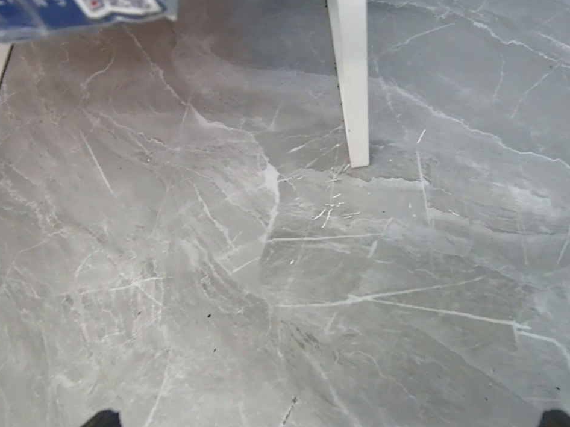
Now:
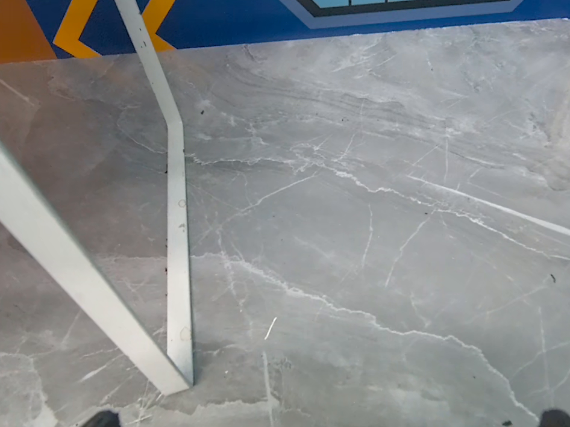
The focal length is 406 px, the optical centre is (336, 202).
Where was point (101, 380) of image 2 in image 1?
[303, 153]
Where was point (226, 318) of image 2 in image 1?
[387, 125]
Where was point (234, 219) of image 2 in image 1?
[387, 53]
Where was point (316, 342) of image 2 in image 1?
[455, 150]
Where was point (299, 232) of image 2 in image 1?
[441, 69]
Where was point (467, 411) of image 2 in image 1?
[563, 206]
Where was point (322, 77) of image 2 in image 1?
out of view
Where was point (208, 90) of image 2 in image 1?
out of view
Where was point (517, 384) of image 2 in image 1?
out of view
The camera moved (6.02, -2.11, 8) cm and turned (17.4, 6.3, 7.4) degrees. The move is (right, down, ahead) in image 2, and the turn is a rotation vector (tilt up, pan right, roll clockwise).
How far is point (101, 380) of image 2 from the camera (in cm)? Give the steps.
In image 1: (303, 153)
Lens distortion: small, but non-square pixels can throw off triangulation
Depth by eye: about 19.4 cm
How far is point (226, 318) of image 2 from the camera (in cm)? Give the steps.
In image 1: (387, 125)
Lens distortion: small, but non-square pixels can throw off triangulation
Depth by eye: about 21.1 cm
